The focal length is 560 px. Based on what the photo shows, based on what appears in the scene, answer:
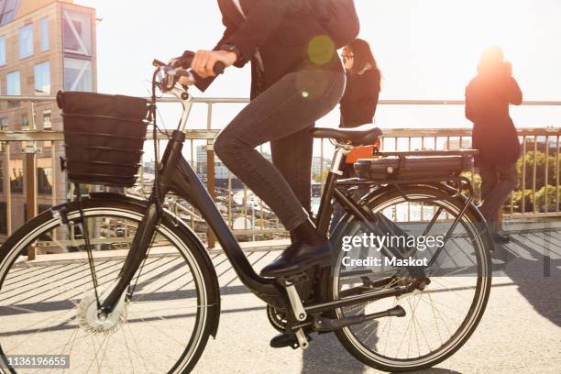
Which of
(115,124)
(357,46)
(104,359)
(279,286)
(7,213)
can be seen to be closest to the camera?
(115,124)

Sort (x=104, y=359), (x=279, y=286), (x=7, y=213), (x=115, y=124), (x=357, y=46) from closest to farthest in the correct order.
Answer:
(x=115, y=124)
(x=279, y=286)
(x=104, y=359)
(x=357, y=46)
(x=7, y=213)

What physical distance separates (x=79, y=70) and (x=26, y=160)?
142 feet

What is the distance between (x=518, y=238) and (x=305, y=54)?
497 cm

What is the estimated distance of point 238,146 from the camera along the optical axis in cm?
228

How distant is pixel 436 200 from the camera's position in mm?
2641

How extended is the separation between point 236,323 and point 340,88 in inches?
69.0

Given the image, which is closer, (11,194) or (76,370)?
(76,370)

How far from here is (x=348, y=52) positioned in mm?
4438

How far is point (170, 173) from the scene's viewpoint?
224 cm

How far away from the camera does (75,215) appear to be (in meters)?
2.12

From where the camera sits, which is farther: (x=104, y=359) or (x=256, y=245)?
(x=256, y=245)

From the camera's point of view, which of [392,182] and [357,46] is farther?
[357,46]

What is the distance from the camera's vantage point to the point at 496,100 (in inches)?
213

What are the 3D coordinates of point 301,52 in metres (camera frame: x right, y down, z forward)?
(0.09, -0.59, 2.46)

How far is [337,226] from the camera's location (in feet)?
8.31

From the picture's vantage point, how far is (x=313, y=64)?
2434mm

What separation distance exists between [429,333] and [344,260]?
2.40 ft

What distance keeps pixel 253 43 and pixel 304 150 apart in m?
0.69

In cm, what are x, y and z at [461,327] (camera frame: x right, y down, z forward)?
(90, 70, 276)

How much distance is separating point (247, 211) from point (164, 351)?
3951mm

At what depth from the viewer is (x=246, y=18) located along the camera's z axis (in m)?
2.22

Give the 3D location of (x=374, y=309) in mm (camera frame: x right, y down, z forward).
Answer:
(460, 599, 2734)
